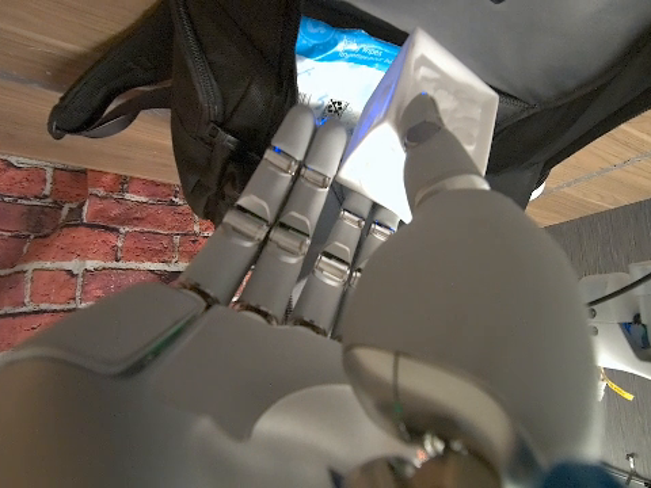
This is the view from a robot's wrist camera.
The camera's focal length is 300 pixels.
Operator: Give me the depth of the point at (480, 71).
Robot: The depth is 259 mm.
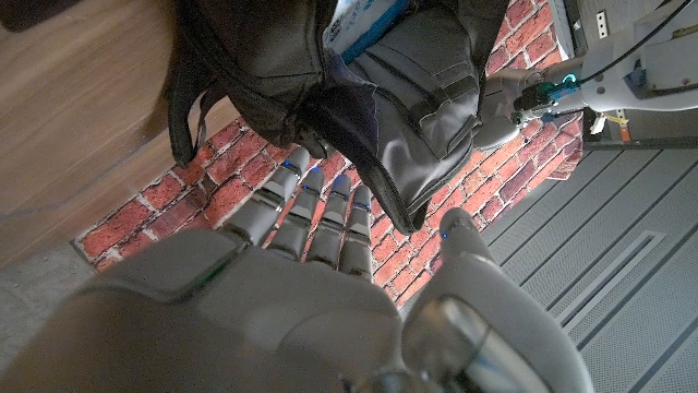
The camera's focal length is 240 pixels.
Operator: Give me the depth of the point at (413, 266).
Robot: The depth is 913 mm.
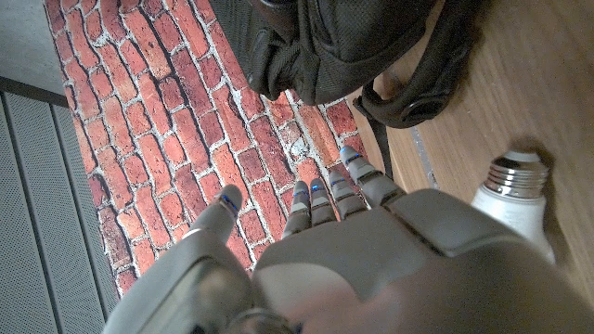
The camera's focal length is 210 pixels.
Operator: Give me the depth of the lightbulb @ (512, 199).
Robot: The depth is 130 mm.
